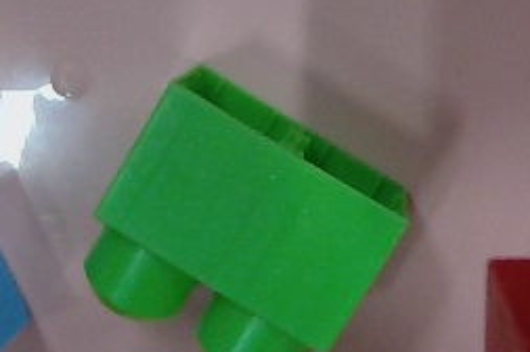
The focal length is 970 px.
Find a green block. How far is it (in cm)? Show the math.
Pixel: (231, 200)
Endpoints: (122, 165), (356, 305)
Apparent size = sqrt((356 - 122)**2 + (305 - 165)**2) = 273 px
Physical size ~ 6.3 cm
Distance = focal length * physical size / apparent size = 970 * 6.3 / 273 = 22.4 cm
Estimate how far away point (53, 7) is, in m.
0.256
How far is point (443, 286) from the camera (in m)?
0.257
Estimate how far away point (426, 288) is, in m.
0.257
